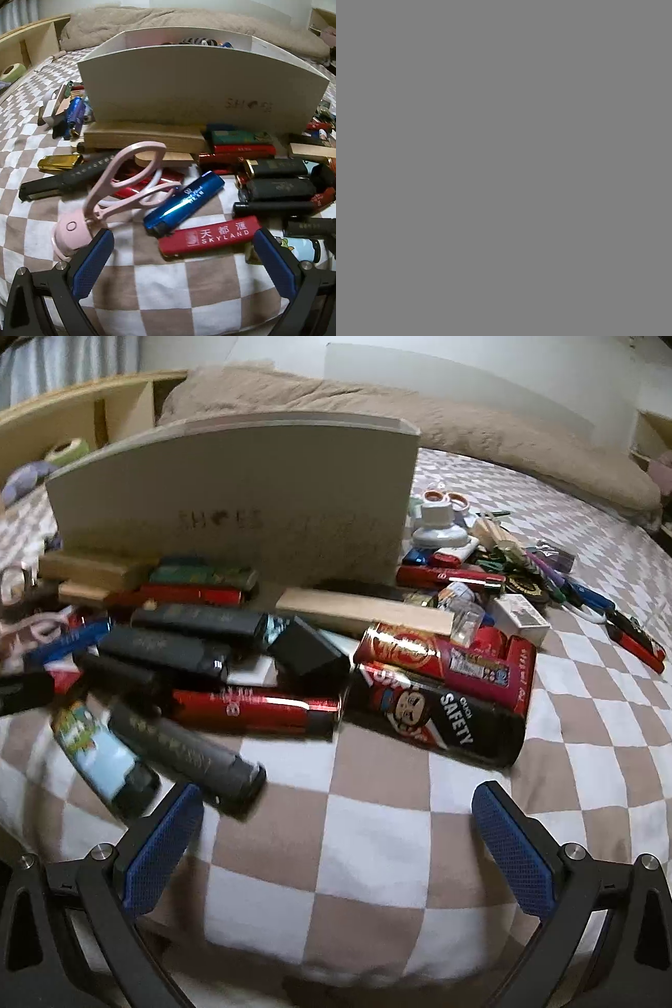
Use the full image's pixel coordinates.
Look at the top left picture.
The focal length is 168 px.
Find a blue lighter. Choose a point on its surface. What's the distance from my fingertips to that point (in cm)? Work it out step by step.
Where the fingertips would meet: pixel (182, 225), depth: about 13.1 cm
Blue lighter: pixel (184, 203), depth: about 13.7 cm
Forward = object depth - fingertip depth = 13.7 - 13.1 = 0.6 cm
Right of the fingertips: about 0.2 cm
Down from the fingertips: about -1.7 cm
Total distance = sqrt(forward^2 + right^2 + down^2) = sqrt(0.6^2 + 0.2^2 + (-1.7)^2) = 1.8 cm
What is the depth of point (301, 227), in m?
0.121
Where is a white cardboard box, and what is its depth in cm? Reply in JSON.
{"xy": [184, 85], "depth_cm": 14.4}
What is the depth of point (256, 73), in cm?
13.4
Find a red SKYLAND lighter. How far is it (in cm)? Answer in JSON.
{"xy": [209, 236], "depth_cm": 11.9}
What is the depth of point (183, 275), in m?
0.111
